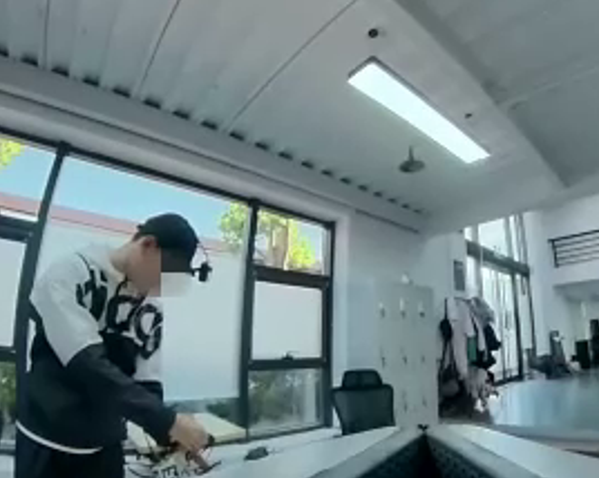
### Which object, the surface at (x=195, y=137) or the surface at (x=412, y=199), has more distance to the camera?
The surface at (x=412, y=199).

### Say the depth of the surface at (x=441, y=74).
Approx. 1.95 metres.

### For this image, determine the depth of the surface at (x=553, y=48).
Approx. 1.49 metres.

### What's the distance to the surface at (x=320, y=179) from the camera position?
Approx. 3.47 metres.

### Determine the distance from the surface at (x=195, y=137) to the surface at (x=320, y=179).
Approx. 1.26 metres.

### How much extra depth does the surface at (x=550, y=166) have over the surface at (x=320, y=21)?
Approx. 0.63 metres.

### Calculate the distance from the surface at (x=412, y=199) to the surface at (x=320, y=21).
Approx. 2.55 metres.

